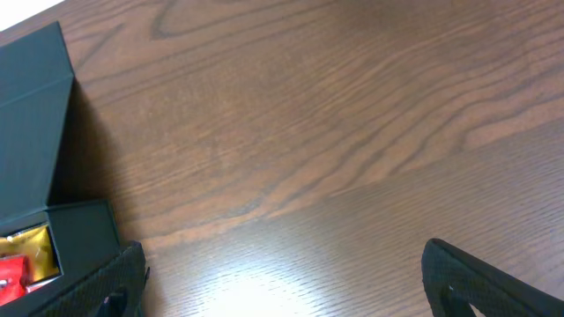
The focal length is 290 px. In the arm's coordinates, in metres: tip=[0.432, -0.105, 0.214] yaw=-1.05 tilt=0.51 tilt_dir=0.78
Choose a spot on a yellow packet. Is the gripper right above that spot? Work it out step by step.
Yellow packet: pixel (28, 243)
Going straight down, the gripper lands at: (309, 200)
Error right in the picture: about -0.331 m
Error up in the picture: about -0.054 m
Picture right, in the arm's axes = (cos(yaw), sin(yaw)) = (cos(-1.05), sin(-1.05)) = (0.498, -0.867)
Picture up, in the arm's axes = (-sin(yaw), cos(yaw)) = (0.867, 0.498)
Move = error right * picture right + error up * picture up = -0.331 * (0.498, -0.867) + (-0.054) * (0.867, 0.498) = (-0.212, 0.260) m
Goal = tip + move = (0.432, -0.105) + (-0.212, 0.260) = (0.220, 0.155) m
Length of the move = sqrt((-0.212)^2 + 0.260^2) = 0.335 m
Lined up (within 0.02 m)? 0.335 >= 0.02, so no
